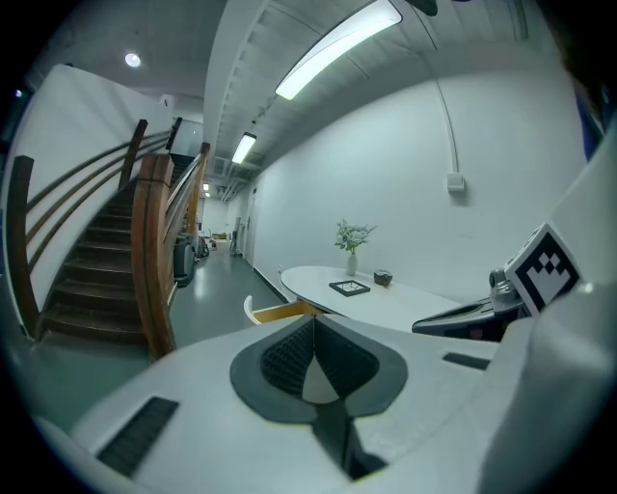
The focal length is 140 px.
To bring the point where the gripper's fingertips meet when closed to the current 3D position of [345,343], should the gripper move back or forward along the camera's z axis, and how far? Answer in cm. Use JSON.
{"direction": "back", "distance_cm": 3.8}

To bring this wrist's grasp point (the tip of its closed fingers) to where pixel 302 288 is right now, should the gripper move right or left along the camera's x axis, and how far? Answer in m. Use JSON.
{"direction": "left", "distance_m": 0.043}

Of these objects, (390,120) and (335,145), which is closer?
(390,120)

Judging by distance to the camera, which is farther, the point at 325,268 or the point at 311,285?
the point at 325,268

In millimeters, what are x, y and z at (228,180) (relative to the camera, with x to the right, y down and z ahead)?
(-2464, -1905, 3814)

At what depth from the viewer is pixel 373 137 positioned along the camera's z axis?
908mm

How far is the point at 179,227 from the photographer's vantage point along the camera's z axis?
5.123 feet

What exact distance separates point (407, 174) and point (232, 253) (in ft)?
13.606

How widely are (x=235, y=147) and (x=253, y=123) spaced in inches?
38.31

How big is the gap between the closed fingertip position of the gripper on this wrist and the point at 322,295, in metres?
0.425

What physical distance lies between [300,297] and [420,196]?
0.813m

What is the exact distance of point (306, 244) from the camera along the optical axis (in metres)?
1.479

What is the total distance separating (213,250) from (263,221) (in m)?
2.518

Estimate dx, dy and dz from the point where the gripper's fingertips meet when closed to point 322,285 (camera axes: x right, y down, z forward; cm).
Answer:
(4.1, 12.6, 51.4)

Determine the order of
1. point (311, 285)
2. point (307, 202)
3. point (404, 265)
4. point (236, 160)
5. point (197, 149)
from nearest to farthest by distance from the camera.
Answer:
point (311, 285)
point (404, 265)
point (307, 202)
point (236, 160)
point (197, 149)

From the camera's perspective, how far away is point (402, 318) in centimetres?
37.9

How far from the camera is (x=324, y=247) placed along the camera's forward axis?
4.146ft

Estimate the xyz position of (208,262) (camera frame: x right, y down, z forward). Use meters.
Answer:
(-2.191, 0.396, 2.721)

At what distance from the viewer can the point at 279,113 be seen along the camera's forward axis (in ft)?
5.318

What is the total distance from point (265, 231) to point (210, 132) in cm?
191.4

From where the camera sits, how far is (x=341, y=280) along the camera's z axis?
0.723m

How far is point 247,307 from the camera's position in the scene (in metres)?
0.463

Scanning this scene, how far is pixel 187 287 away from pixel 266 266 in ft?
3.953

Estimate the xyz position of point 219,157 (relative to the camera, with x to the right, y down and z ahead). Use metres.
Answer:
(-2.065, -1.950, 2.662)

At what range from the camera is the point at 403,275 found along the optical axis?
73.5 centimetres

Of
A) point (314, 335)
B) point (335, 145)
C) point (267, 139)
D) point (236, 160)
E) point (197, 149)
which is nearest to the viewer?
point (314, 335)

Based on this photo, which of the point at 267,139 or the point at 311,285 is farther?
the point at 267,139
